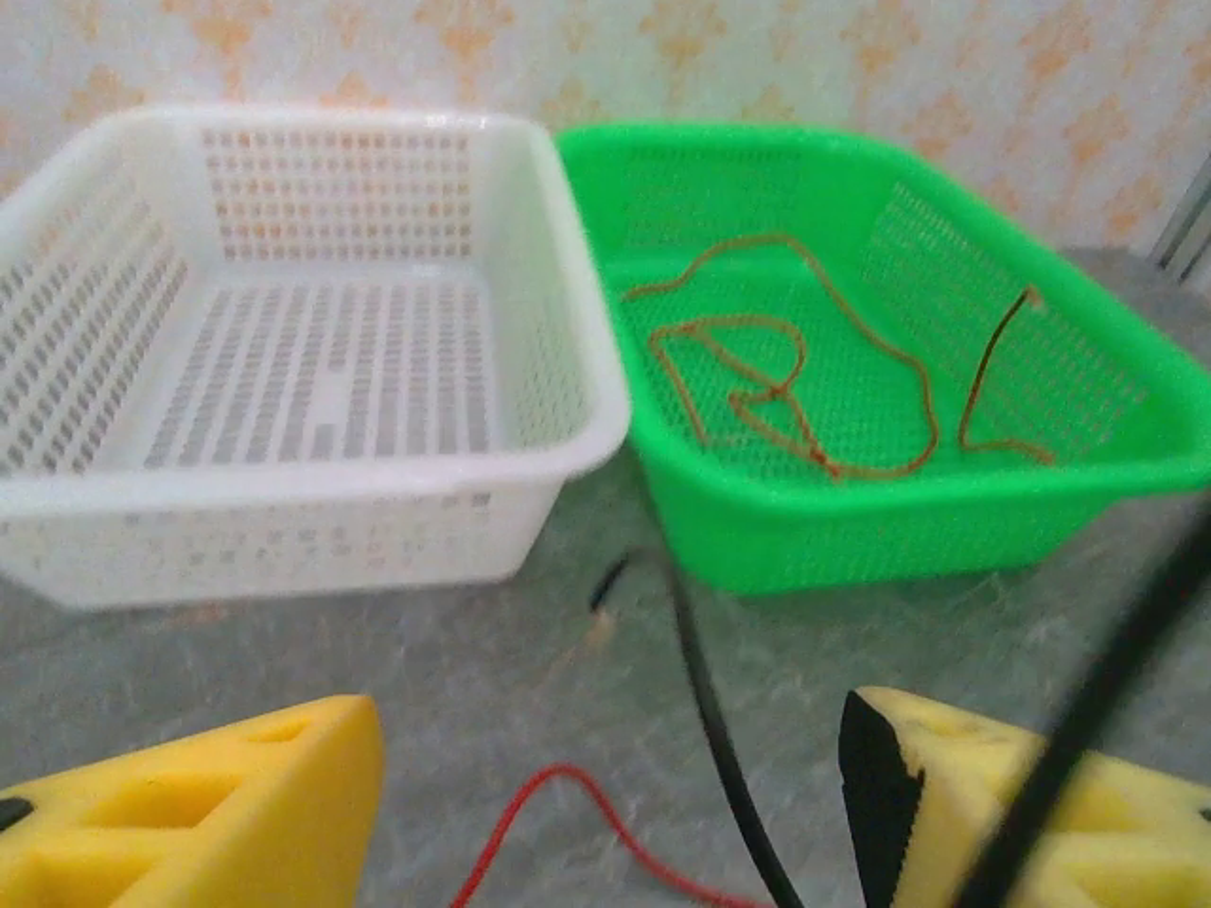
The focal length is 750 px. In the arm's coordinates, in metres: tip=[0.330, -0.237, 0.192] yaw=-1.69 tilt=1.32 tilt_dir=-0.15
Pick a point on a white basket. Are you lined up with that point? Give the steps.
White basket: pixel (309, 358)
Spot straight below the gripper: below the picture
Error right in the picture ≈ -0.155 m
Error up in the picture ≈ 0.321 m
Picture right, in the arm's axes = (cos(yaw), sin(yaw)) = (cos(-1.69), sin(-1.69)) = (-0.119, -0.993)
Picture up, in the arm's axes = (-sin(yaw), cos(yaw)) = (0.993, -0.119)
Move = error right · picture right + error up · picture up = -0.155 · (-0.119, -0.993) + 0.321 · (0.993, -0.119) = (0.337, 0.116) m
Goal = tip + move = (0.330, -0.237) + (0.337, 0.116) = (0.667, -0.121) m
Length of the move = √(0.337² + 0.116²) = 0.356 m
Lined up (within 0.02 m)? 0.356 ≥ 0.02, so no
